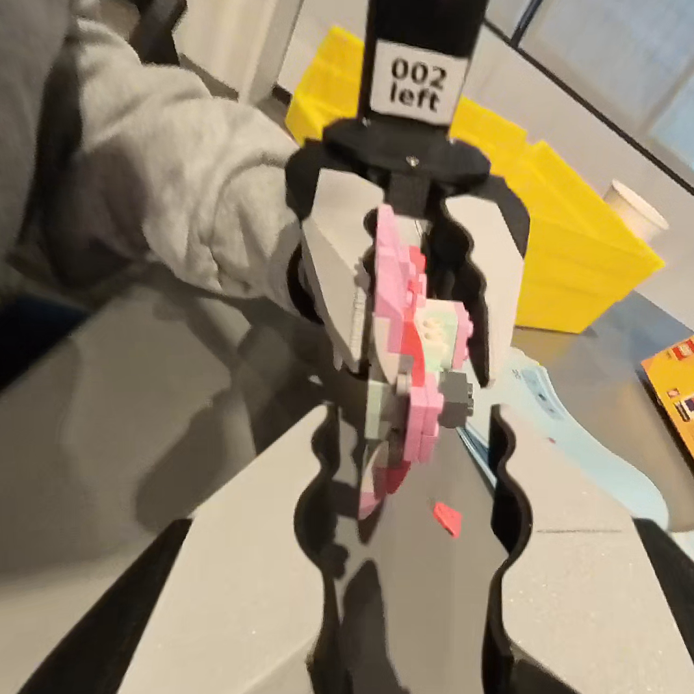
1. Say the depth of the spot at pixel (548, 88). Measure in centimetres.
266.4 centimetres
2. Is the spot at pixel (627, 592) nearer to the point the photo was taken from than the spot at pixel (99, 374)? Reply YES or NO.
YES
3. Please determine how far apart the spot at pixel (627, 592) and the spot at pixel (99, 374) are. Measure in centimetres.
22.6 centimetres
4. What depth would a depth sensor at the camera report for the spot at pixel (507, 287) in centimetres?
17.6 centimetres
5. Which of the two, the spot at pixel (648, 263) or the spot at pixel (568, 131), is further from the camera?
the spot at pixel (568, 131)
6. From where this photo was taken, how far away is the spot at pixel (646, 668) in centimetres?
5.6 centimetres
